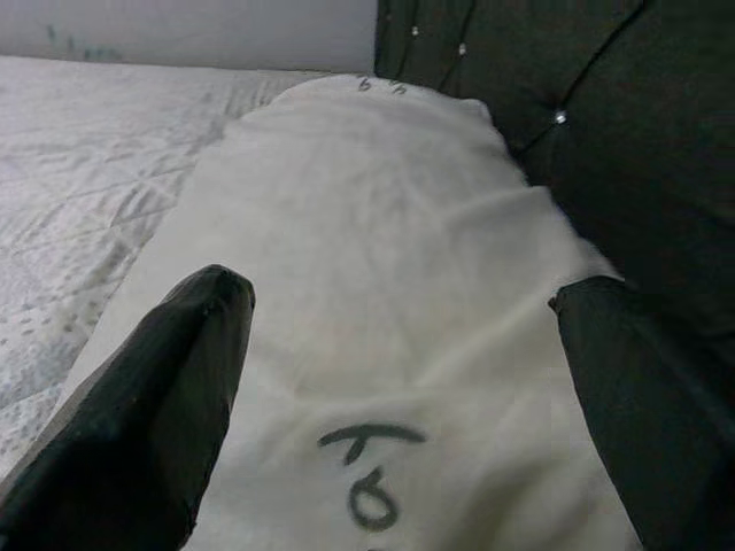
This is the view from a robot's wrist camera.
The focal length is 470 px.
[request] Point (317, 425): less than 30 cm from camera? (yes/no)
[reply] yes
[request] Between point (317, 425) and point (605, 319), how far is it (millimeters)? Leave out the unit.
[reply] 104
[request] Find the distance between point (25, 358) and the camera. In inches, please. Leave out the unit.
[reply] 14.7
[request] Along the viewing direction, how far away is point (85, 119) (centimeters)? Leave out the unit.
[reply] 84.8
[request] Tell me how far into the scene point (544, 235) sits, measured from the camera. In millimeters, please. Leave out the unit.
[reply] 249
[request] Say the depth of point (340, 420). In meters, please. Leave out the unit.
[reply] 0.156
